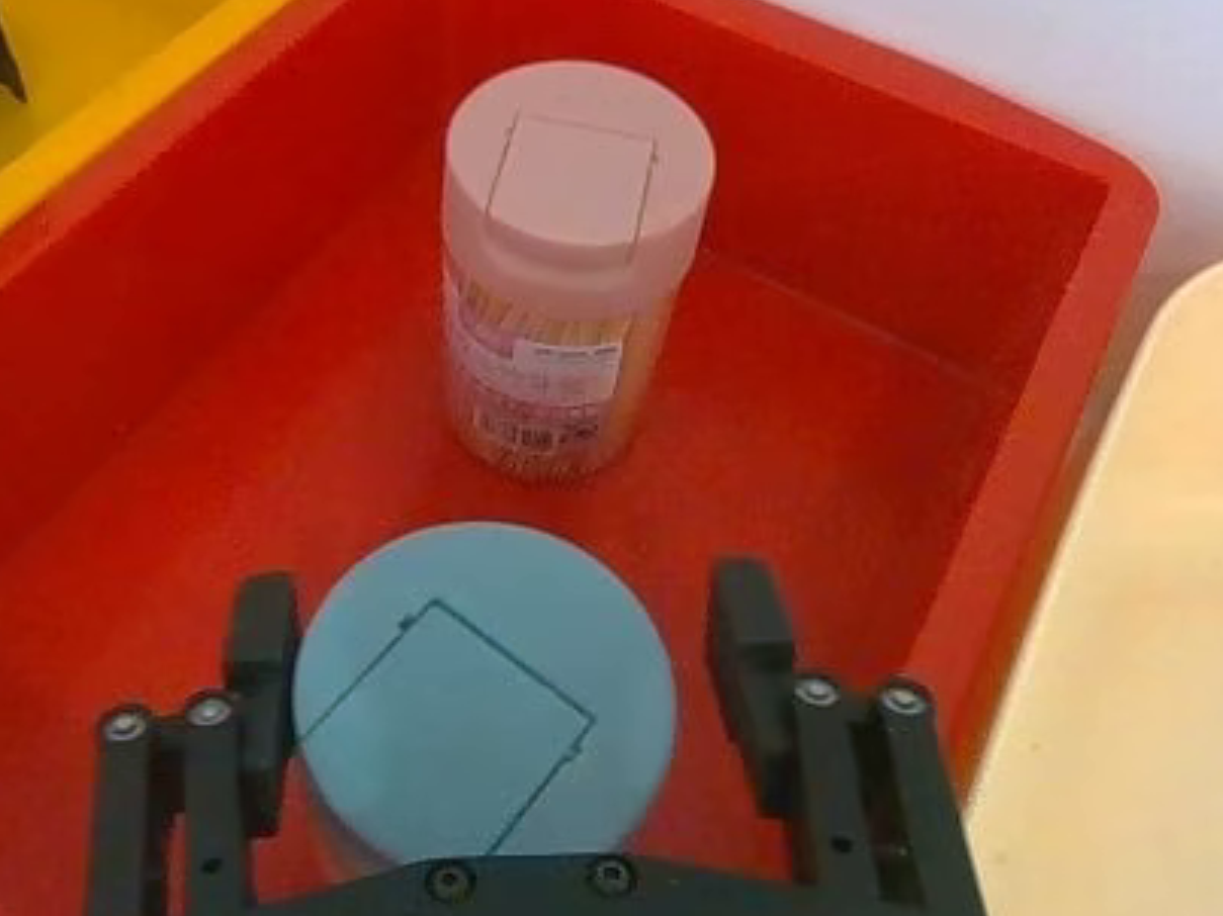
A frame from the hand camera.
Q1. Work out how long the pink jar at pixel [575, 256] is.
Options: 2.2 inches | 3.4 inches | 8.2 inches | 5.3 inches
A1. 3.4 inches

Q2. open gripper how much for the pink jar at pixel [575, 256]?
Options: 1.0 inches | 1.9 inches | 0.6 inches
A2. 1.9 inches

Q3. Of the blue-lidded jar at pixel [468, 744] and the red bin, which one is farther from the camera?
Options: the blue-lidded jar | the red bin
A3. the red bin

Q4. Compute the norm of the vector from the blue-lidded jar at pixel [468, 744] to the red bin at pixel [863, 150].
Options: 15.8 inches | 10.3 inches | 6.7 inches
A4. 6.7 inches

